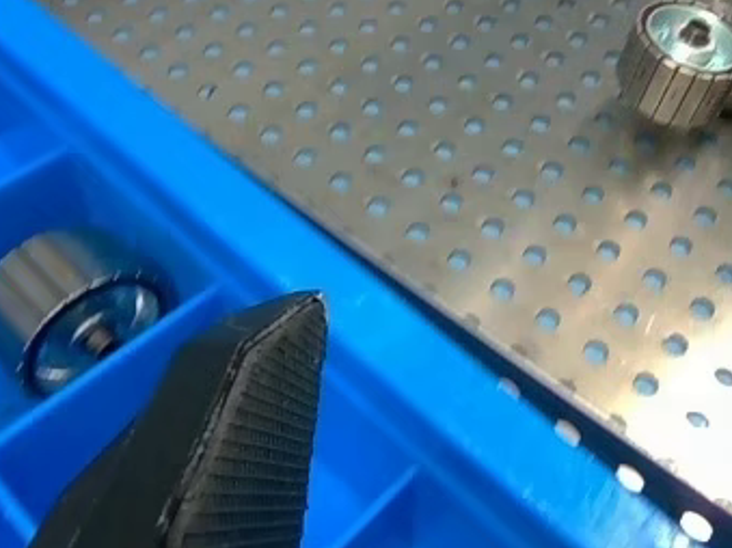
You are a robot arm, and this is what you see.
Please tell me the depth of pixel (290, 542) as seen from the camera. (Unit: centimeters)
9.4 centimeters.

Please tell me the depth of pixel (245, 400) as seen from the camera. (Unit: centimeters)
8.1 centimeters.

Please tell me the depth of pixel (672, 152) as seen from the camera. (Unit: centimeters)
28.9 centimeters.

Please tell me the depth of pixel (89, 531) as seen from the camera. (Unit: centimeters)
6.8 centimeters.

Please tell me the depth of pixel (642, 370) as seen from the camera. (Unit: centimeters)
23.6 centimeters.

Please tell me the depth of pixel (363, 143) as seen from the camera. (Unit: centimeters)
30.1 centimeters.

